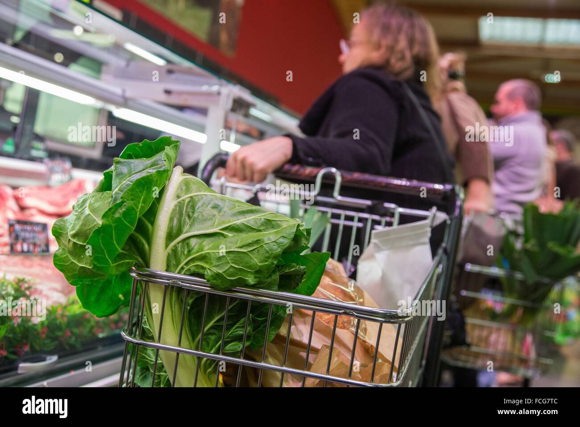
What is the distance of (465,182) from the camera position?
3113 millimetres

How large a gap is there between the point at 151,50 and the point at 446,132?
1943mm

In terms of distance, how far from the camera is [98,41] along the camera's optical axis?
178 cm

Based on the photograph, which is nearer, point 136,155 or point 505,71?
point 136,155

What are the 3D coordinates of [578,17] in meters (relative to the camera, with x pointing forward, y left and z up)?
(7.73, -4.38, 2.97)

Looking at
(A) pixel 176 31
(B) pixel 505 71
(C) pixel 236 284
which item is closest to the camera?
(C) pixel 236 284

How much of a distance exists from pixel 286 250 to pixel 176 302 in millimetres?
184

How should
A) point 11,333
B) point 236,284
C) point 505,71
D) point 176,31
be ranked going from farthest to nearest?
point 505,71 → point 176,31 → point 11,333 → point 236,284

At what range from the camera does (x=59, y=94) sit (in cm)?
171

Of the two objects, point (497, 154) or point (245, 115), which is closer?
point (245, 115)

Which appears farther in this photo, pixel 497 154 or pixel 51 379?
pixel 497 154

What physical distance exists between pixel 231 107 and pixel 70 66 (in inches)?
23.0

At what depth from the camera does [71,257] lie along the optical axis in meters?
0.72

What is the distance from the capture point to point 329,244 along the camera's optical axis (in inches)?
65.6

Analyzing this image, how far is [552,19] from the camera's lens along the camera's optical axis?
7863mm

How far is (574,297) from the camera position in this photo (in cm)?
631

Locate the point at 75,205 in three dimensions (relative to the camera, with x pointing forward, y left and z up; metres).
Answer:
(0.75, 0.32, 0.01)

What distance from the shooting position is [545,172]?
443 cm

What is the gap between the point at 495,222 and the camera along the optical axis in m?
2.34

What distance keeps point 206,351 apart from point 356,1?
8098 mm

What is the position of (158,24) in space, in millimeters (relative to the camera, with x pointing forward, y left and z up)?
(4461, 1150, 1650)

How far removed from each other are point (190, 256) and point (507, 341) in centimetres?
223

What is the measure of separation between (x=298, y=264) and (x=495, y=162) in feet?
11.9
